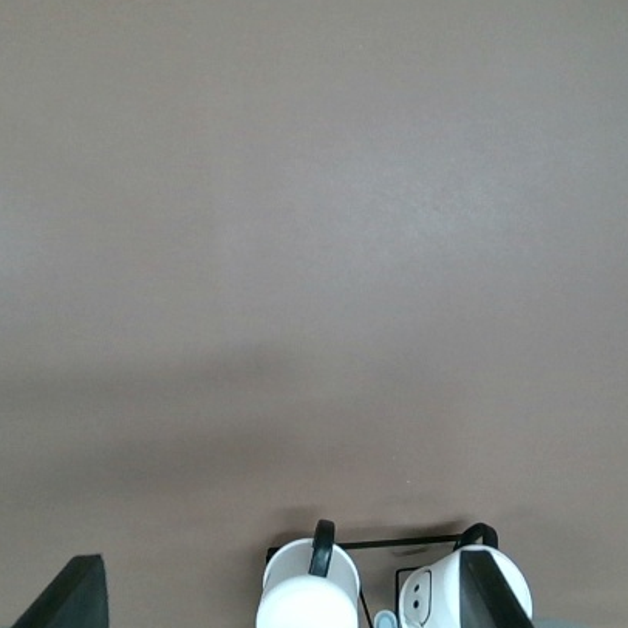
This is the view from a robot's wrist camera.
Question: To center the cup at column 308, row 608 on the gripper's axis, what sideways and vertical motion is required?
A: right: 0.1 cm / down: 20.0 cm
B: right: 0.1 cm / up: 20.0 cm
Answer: A

